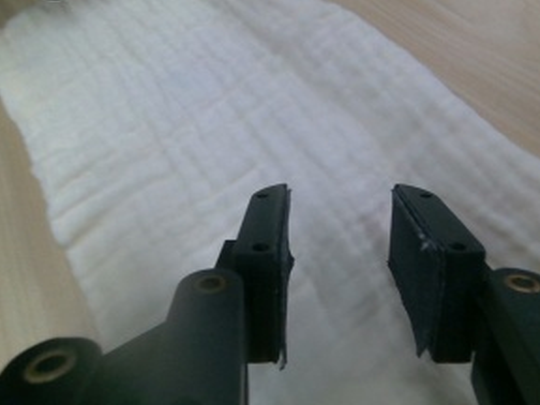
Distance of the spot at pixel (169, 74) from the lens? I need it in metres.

0.184

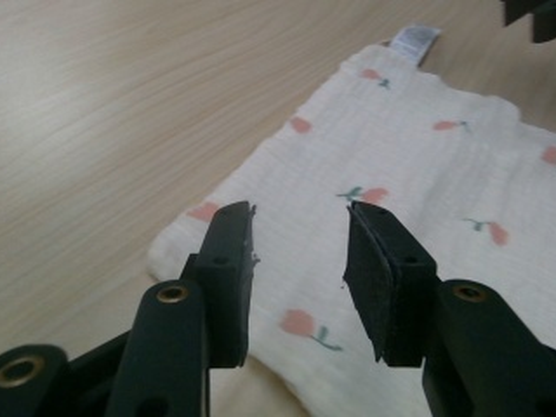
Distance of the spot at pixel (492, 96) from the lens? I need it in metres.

0.323

